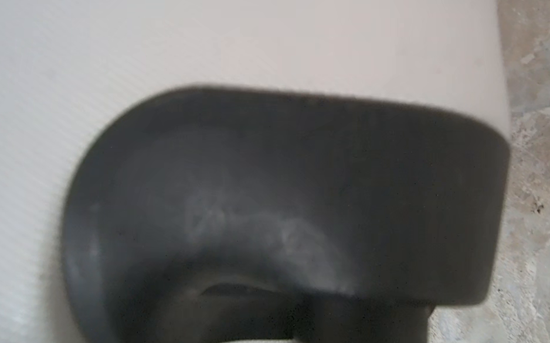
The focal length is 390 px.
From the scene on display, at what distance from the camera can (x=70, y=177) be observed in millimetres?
67

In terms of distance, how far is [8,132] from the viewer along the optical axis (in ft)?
0.232

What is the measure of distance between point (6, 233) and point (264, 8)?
0.052 meters

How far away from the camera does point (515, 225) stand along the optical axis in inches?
9.99

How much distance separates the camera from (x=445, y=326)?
253 mm

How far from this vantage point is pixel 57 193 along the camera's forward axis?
2.62 inches

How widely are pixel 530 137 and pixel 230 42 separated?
0.890 ft

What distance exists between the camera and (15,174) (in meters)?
0.069

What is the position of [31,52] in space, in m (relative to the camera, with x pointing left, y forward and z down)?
(0.041, 0.074, -0.019)

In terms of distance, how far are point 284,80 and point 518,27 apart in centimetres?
29.1

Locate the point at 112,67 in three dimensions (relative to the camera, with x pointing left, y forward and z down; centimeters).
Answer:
(2.6, 7.1, -1.6)

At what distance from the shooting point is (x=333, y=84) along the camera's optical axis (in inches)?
2.49

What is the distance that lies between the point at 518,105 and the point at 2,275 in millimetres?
302

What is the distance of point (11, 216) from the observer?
67 mm

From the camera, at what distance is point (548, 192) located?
25.2cm

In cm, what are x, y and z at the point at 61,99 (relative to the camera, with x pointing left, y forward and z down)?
(3.4, 7.1, -1.1)
